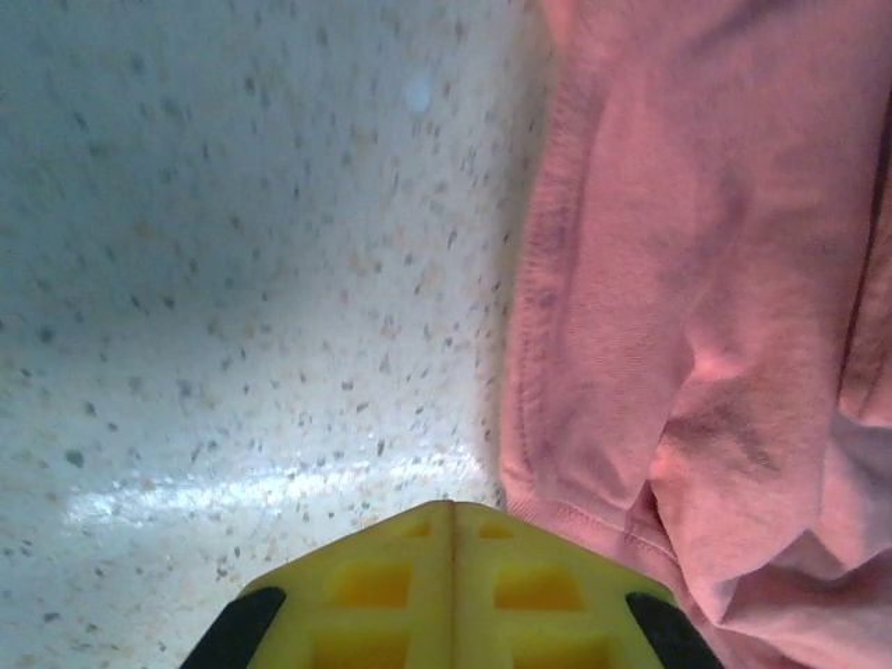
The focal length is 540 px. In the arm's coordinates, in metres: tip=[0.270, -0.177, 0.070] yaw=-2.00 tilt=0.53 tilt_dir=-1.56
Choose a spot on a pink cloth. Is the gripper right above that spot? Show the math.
Pink cloth: at (698, 411)
Where the gripper would land: (346, 410)
Offset right in the picture ≈ 0.126 m
Offset up in the picture ≈ -0.020 m
Picture right, in the arm's axes = (cos(yaw), sin(yaw)) = (cos(-2.00), sin(-2.00)) = (-0.416, -0.909)
Picture up, in the arm's axes = (-sin(yaw), cos(yaw)) = (0.909, -0.416)
Move = offset right × picture right + offset up × picture up = 0.126 × (-0.416, -0.909) + (-0.020) × (0.909, -0.416) = (-0.071, -0.106) m
Target = tip + move = (0.270, -0.177) + (-0.071, -0.106) = (0.199, -0.283) m
Distance to move = √((-0.071)² + (-0.106)²) = 0.128 m
Lined up (within 0.02 m)? 0.128 ≥ 0.02, so no
